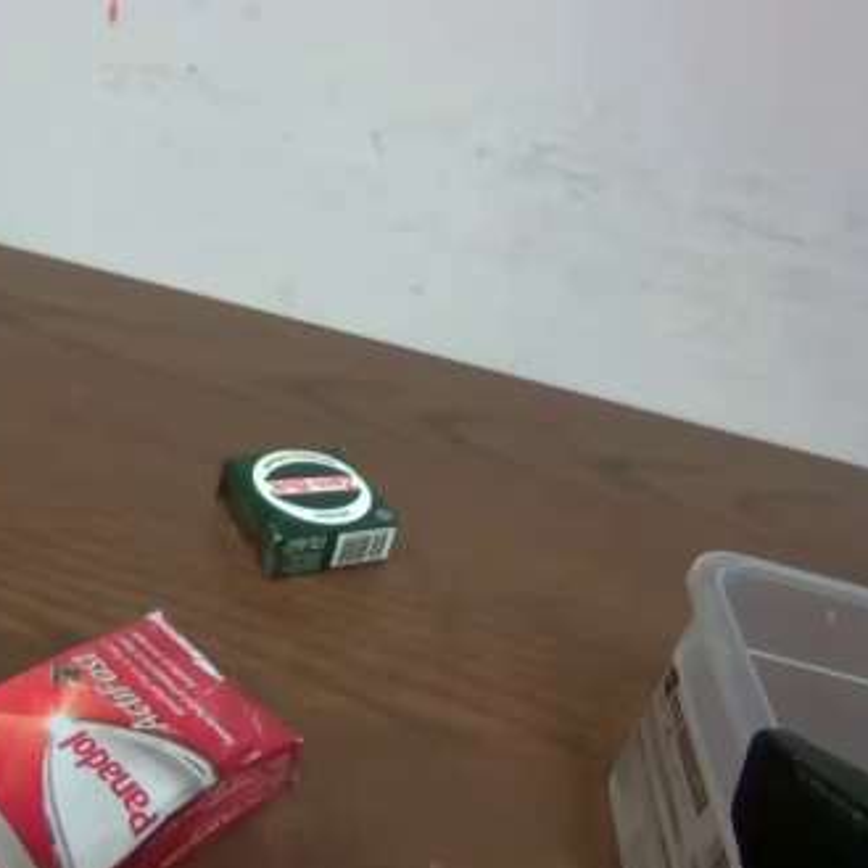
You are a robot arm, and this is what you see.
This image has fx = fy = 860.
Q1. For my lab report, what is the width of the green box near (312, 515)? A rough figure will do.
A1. ~0.07 metres

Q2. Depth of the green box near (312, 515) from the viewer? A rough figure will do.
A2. ~0.37 metres

